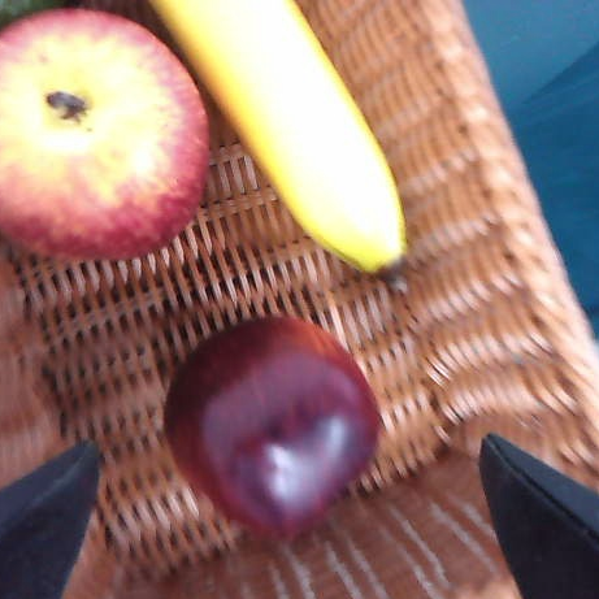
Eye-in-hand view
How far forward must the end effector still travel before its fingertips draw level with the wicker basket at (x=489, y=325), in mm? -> 74 mm
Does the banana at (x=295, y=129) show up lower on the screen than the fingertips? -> No
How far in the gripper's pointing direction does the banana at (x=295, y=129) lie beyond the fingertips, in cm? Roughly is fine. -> 9 cm
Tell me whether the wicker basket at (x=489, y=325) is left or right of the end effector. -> Right
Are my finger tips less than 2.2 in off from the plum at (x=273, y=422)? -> Yes
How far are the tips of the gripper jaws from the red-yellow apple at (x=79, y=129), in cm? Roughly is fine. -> 10 cm
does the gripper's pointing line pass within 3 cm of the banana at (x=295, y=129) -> No
